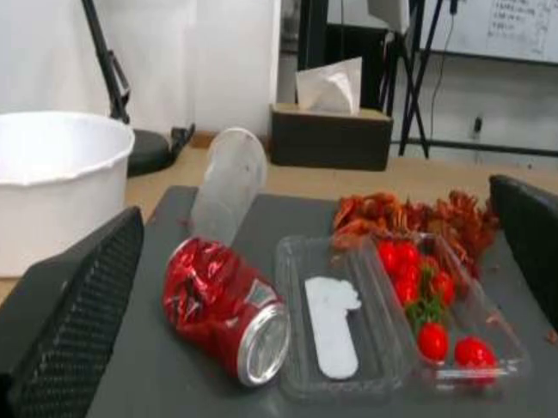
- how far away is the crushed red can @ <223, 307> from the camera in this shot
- 37.2 cm
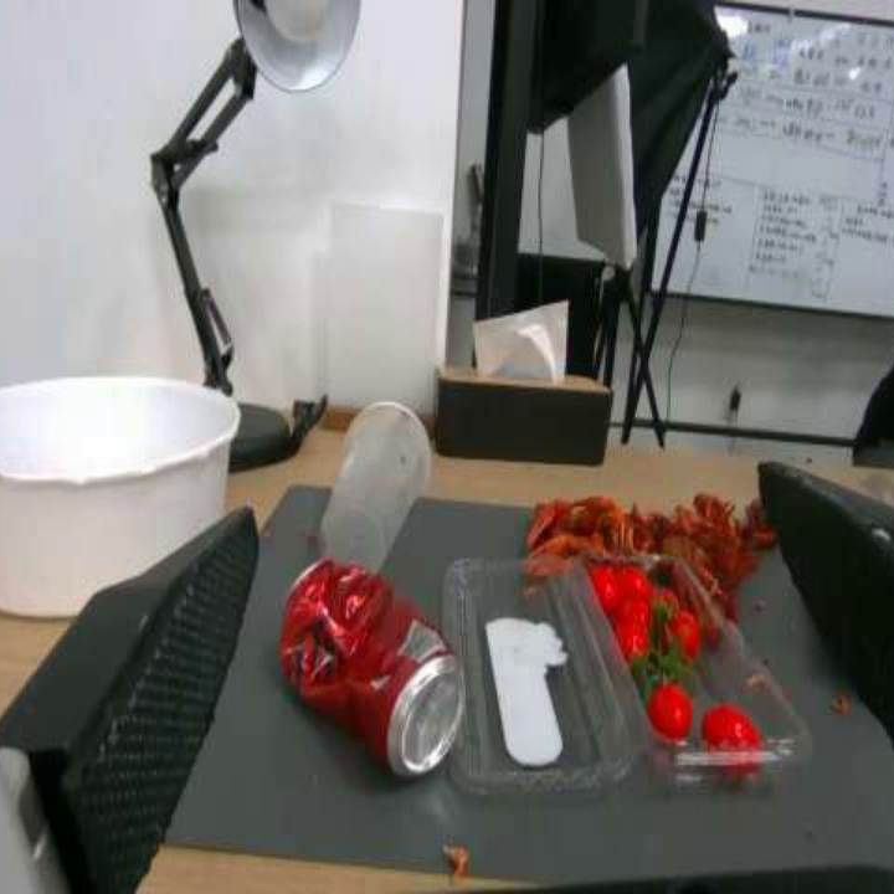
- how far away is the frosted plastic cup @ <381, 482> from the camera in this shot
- 53.5 cm
